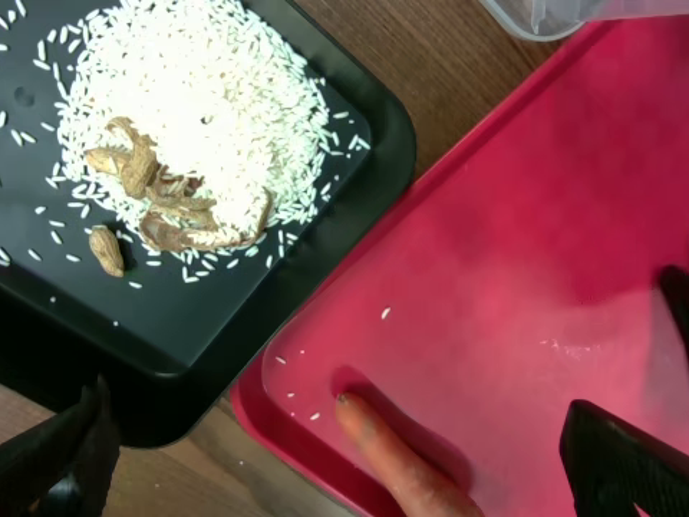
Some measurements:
Q1. Next: point (279, 287) or point (155, 127), which is closer to the camera?
A1. point (155, 127)

Q2. From where this photo was taken, how far away is point (6, 173) in cm?
A2. approx. 19.5 centimetres

Q3. Guess how far point (302, 320) is from the lens. Answer in cm.
A3. approx. 23.4 centimetres

